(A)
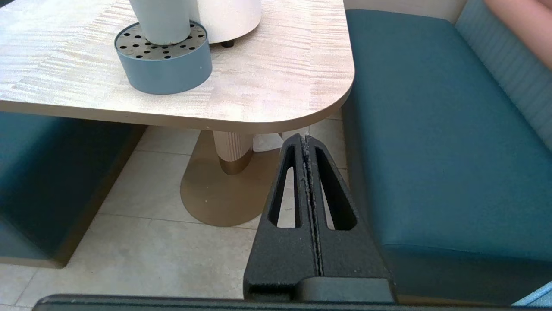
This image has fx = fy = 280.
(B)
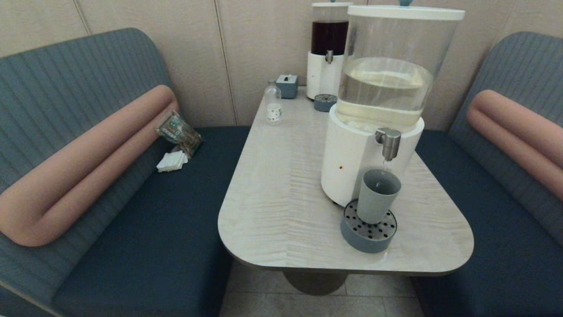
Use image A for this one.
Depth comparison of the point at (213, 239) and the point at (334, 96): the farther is the point at (213, 239).
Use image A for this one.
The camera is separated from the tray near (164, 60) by 340 millimeters.
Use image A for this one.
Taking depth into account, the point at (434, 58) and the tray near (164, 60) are 1069 millimeters apart.
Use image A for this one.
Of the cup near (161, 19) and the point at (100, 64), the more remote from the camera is the point at (100, 64).
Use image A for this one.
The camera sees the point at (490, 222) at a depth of 612 millimeters.
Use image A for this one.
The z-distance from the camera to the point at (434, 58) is 1059 millimeters.
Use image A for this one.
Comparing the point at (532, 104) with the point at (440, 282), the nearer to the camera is the point at (440, 282).
